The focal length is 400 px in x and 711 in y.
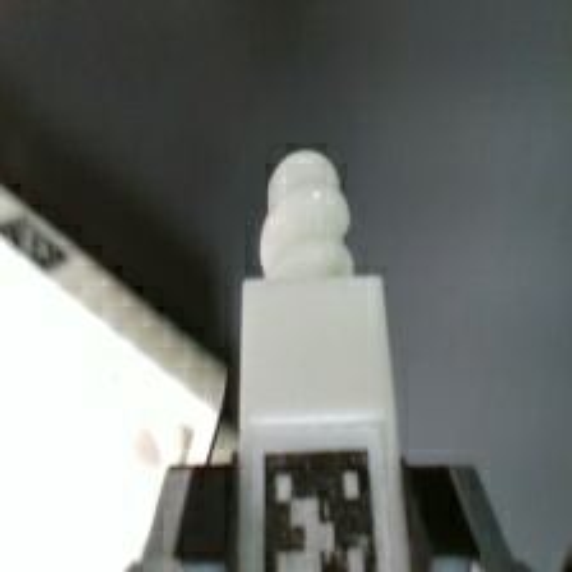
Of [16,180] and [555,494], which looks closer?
[16,180]

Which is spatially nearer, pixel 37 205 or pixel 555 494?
pixel 37 205

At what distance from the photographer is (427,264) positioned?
181 mm

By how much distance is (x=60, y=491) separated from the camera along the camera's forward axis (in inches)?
7.29

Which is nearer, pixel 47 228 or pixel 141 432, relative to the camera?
pixel 47 228

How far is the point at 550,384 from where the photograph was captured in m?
0.192

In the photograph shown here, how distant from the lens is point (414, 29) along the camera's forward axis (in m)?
0.170

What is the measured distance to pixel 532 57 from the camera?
173 mm

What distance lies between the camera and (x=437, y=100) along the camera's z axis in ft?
0.570

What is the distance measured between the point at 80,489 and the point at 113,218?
0.073 m

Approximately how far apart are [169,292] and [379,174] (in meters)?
0.096

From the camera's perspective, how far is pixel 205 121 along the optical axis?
0.170 meters

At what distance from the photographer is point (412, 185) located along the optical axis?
0.177m

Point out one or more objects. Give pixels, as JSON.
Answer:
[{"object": "leg", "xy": [312, 358]}]

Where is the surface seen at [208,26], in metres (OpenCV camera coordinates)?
(-0.034, -0.059, 0.167)

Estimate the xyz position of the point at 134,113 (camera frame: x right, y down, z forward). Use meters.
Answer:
(-0.065, -0.039, 0.169)

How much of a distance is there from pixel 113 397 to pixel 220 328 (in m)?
0.051

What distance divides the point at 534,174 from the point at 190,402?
0.157m
